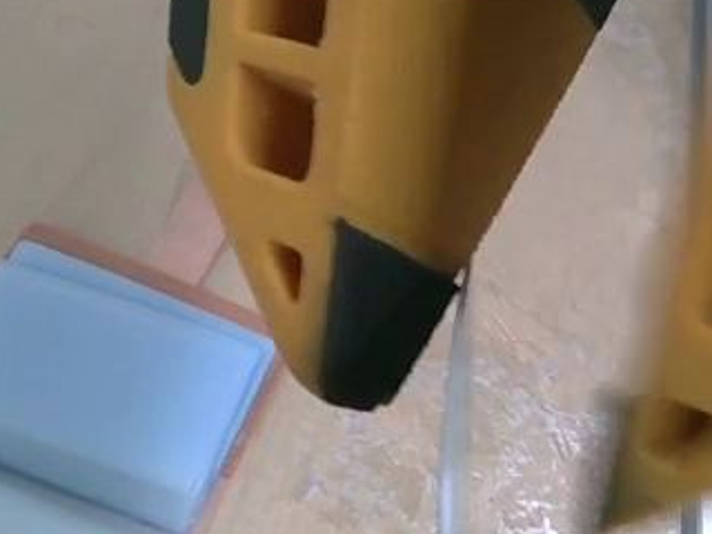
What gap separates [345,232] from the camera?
8.7cm

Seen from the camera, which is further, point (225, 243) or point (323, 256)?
point (225, 243)

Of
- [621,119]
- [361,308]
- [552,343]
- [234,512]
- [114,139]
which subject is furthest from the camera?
[621,119]

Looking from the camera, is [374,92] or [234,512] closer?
[374,92]

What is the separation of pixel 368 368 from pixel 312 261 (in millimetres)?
15

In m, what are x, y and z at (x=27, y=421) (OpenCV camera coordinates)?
(-0.100, 0.048, 0.274)

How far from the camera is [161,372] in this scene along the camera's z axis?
11.34 inches

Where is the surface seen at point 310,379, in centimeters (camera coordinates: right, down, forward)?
(-0.5, 1.2, 9.1)

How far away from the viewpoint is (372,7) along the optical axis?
81mm

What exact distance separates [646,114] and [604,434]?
16.7 centimetres

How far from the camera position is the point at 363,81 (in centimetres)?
8.3

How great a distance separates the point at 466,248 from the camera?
0.352 ft

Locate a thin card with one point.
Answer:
(452, 457)

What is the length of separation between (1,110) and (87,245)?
7.2 cm

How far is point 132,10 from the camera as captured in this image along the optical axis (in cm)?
38.9

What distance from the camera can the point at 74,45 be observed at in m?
0.374

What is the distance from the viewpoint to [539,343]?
0.326 m

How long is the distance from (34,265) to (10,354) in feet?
0.116
